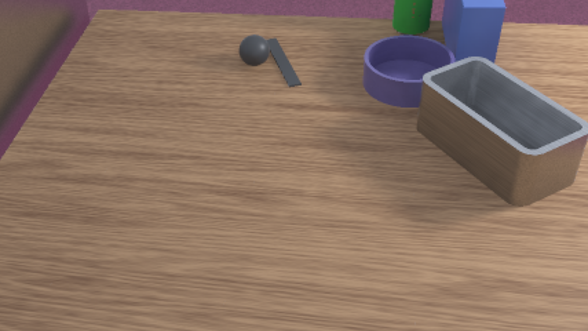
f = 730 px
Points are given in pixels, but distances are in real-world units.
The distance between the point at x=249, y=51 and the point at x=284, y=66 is 5.4 centimeters.
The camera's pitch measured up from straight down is 50 deg.
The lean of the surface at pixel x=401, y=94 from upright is 1 deg.
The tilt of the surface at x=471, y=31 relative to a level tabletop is 90 deg.
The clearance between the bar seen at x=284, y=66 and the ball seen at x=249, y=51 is 1.3 centimeters.
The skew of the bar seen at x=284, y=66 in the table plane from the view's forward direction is 16 deg.
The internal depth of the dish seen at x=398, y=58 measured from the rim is 3.5 centimeters.
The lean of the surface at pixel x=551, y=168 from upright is 0 deg.
